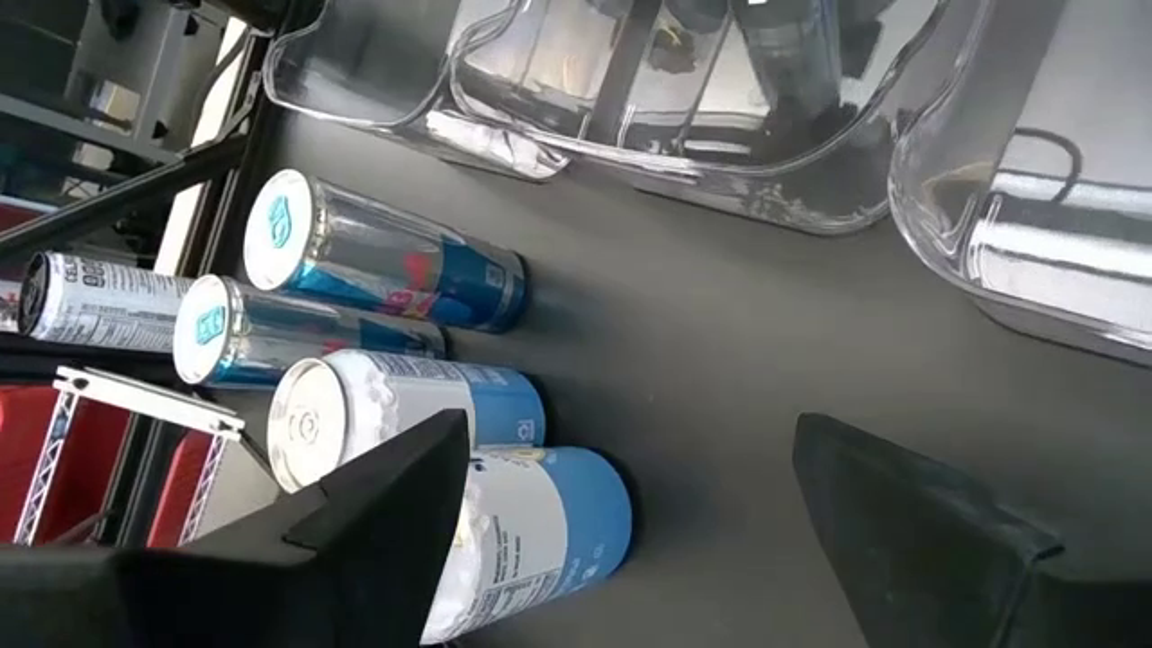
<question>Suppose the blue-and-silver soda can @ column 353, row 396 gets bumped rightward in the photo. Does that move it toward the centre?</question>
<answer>yes</answer>
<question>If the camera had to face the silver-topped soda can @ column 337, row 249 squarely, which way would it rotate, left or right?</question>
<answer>left</answer>
